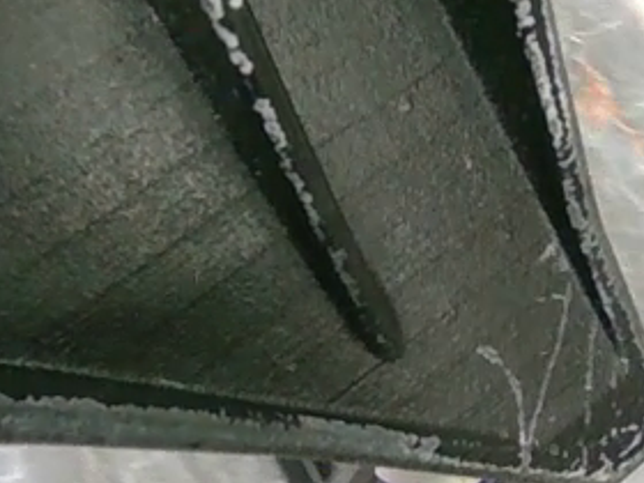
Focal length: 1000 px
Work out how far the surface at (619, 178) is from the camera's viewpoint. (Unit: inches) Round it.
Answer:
11 inches
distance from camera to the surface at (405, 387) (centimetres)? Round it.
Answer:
9 centimetres
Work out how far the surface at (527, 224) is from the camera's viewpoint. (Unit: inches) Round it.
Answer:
4 inches
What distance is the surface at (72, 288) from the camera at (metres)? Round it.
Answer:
0.08 metres
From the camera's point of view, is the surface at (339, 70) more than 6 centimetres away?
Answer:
Yes
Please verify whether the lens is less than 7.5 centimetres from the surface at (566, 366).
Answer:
No
